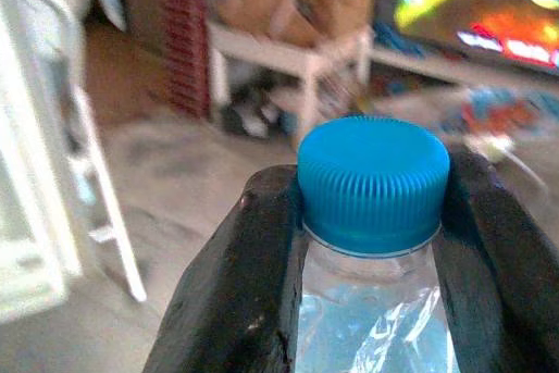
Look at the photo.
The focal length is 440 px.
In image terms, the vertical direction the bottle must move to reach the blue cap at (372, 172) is up.
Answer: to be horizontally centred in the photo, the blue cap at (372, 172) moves left.
